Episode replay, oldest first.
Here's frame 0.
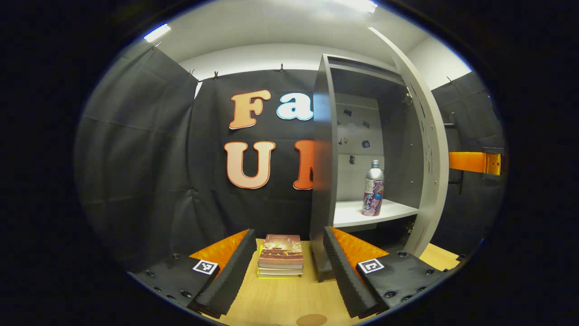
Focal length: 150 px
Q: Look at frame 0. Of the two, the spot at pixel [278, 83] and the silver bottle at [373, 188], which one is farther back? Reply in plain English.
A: Looks like the spot at pixel [278, 83].
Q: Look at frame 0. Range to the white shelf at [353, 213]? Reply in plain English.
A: Its depth is about 44.7 cm.
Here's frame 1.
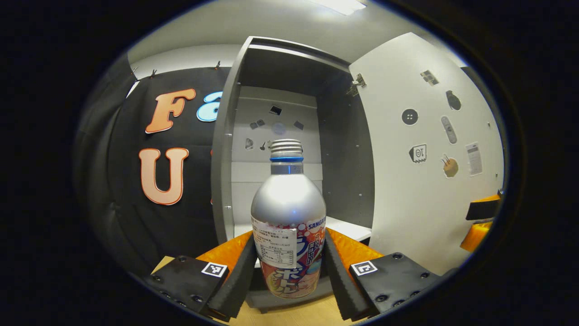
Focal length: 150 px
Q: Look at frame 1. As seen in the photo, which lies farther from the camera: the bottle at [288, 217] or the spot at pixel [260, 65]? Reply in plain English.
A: Farther: the spot at pixel [260, 65]
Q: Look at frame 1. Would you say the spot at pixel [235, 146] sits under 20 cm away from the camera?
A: no
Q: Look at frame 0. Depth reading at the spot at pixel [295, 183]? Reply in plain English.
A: The depth is 80.2 cm.
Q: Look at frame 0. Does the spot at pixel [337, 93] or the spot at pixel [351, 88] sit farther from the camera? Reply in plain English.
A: The spot at pixel [337, 93] is the more distant one.
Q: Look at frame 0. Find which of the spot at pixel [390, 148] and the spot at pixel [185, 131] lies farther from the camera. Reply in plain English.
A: The farther one is the spot at pixel [185, 131].
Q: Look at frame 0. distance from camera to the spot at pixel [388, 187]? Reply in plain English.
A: Depth: 58.8 cm.
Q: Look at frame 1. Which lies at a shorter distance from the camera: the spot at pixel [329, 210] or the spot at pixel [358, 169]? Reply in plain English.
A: It looks like the spot at pixel [358, 169] is nearer.
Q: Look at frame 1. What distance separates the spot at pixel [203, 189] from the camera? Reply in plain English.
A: Roughly 54.7 cm from the viewpoint.
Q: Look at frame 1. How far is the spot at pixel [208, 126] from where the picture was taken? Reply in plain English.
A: Estimated at 59.4 cm.
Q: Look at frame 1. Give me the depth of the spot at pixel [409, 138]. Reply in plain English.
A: 22.7 cm, roughly.
